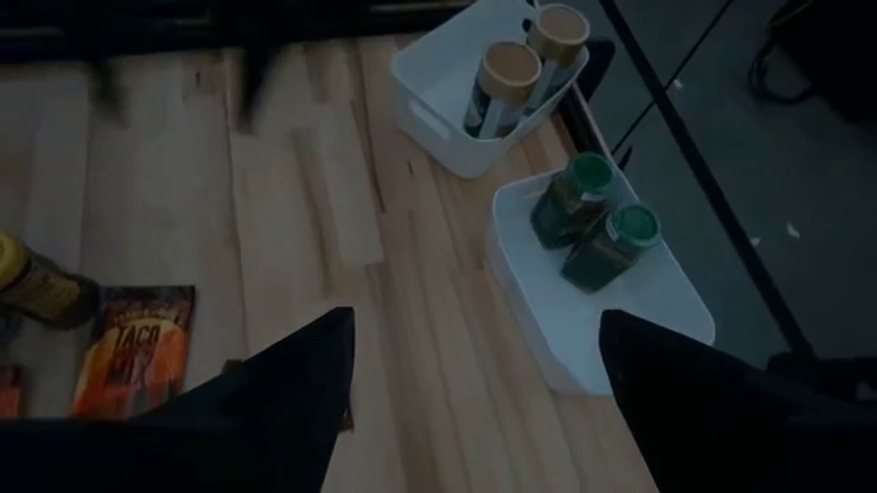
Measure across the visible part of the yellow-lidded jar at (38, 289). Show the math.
Actual size: about 4.3 cm
Edges: (26, 315), (52, 263)
Size in the image = sqrt((52 - 26)^2 + (315 - 263)^2) = 58 px
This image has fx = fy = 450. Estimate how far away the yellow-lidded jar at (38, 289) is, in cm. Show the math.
Distance = focal length * actual size / size in the image = 450 * 4.3 / 58 = 33.4 cm
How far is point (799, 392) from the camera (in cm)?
6.5
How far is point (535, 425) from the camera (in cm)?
40.0
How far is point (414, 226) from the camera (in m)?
0.466
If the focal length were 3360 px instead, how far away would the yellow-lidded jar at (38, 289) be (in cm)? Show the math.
Distance = focal length * actual size / size in the image = 3360 * 4.3 / 58 = 249.1 cm
